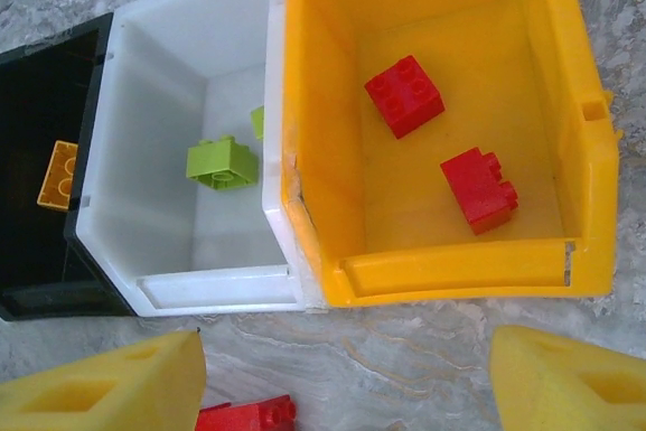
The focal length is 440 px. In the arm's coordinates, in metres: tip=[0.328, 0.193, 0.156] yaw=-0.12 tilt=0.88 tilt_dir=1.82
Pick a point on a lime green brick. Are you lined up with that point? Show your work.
Lime green brick: pixel (224, 164)
Spot straight below the gripper: (460, 347)
Offset right in the image ~ -0.117 m
Offset up in the image ~ 0.103 m
Image right, in the arm's axes = (cos(yaw), sin(yaw)) = (cos(-0.12), sin(-0.12)) = (0.993, -0.120)
Image up, in the arm's axes = (-sin(yaw), cos(yaw)) = (0.120, 0.993)
Move = offset right * image right + offset up * image up = -0.117 * (0.993, -0.120) + 0.103 * (0.120, 0.993) = (-0.104, 0.116) m
Target = tip + move = (0.328, 0.193) + (-0.104, 0.116) = (0.224, 0.309) m
Length of the move = sqrt((-0.104)**2 + 0.116**2) = 0.156 m
Lined up (within 0.02 m)? 0.156 >= 0.02, so no
